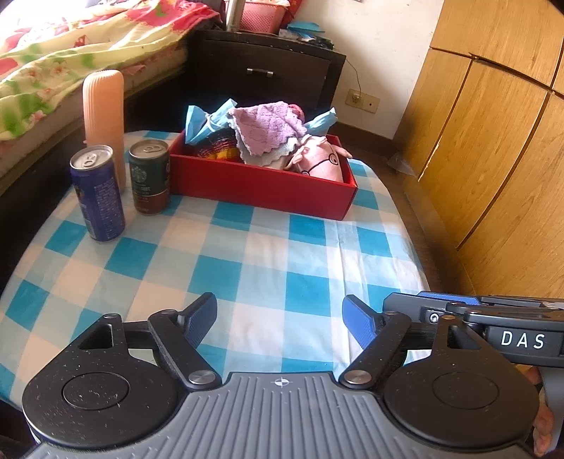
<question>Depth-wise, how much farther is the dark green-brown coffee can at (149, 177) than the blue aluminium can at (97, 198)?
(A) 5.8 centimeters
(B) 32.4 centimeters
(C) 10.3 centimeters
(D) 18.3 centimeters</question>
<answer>A</answer>
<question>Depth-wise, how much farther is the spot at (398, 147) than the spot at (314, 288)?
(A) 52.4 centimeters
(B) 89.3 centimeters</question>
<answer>B</answer>
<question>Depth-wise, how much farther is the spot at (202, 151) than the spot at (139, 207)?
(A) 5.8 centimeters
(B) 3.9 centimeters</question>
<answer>A</answer>
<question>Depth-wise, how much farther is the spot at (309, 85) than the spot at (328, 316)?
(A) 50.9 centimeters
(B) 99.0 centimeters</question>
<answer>A</answer>
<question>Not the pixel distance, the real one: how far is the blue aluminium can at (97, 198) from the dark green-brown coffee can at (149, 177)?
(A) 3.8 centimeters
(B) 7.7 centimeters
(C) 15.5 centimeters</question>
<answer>B</answer>
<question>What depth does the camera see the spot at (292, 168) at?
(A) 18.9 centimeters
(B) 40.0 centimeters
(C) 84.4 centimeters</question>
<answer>B</answer>
